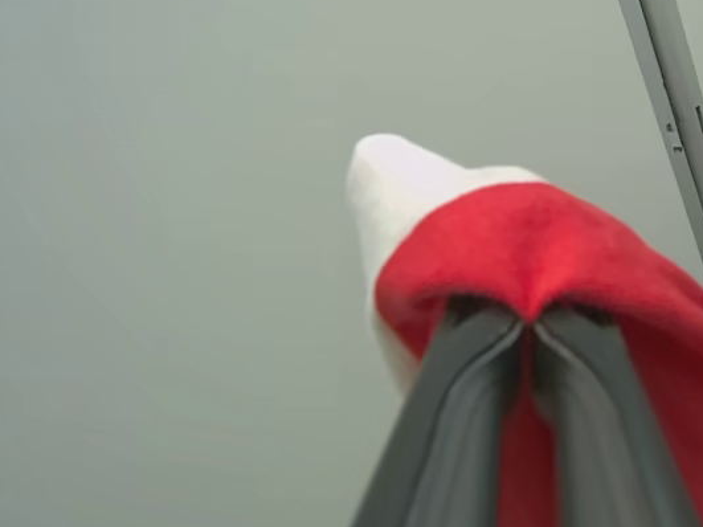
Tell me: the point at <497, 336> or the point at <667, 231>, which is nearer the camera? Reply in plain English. The point at <497, 336> is closest.
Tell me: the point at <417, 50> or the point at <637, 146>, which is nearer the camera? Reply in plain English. The point at <417, 50> is closest.
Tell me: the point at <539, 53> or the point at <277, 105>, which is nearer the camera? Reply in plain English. The point at <277, 105> is closest.
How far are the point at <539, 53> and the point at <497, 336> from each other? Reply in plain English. Approximately 58.0 centimetres.
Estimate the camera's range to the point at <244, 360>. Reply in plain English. 53.2 centimetres or so.
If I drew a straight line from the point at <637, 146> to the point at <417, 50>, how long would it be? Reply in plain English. roughly 28.6 centimetres
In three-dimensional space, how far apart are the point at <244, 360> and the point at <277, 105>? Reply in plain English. Roughly 19.7 centimetres.
